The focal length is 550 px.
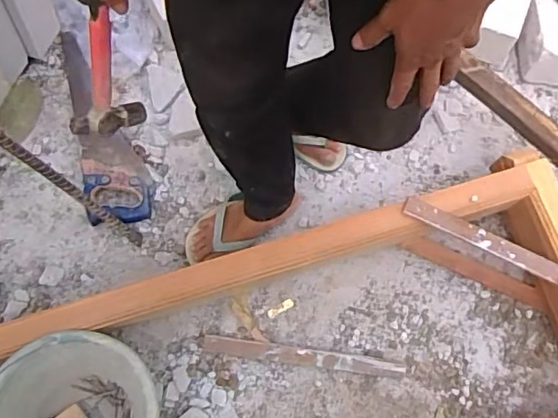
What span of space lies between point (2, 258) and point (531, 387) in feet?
3.32

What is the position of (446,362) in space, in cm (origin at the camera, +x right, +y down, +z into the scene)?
(31.1, 28.8, 101.8)

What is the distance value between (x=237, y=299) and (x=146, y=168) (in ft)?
1.08

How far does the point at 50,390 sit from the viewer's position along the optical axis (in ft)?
2.93

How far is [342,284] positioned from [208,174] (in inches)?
14.05

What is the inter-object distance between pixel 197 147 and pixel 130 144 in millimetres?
137

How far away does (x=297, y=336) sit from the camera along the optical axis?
1.02m

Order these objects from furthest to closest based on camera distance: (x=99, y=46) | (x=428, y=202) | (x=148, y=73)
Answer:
(x=148, y=73), (x=428, y=202), (x=99, y=46)

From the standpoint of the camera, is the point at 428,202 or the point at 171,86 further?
the point at 171,86

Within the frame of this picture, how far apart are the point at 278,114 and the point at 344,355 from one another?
0.46 meters

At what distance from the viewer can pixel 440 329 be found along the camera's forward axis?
1.04m

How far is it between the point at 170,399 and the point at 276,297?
0.27 meters

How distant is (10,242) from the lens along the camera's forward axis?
3.368 feet

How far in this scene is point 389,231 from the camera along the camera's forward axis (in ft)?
3.12

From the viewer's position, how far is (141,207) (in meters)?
1.07

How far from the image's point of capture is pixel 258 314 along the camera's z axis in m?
1.03

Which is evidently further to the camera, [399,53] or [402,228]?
[402,228]

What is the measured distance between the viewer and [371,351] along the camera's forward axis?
3.334ft

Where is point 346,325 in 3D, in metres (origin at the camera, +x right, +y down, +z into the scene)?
(0.128, 0.225, 1.039)

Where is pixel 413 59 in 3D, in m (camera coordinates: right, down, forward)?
(0.125, -0.139, 0.521)

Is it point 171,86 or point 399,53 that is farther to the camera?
point 171,86

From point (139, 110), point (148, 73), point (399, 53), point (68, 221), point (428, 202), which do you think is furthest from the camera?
point (148, 73)

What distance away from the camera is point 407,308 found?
1054 millimetres
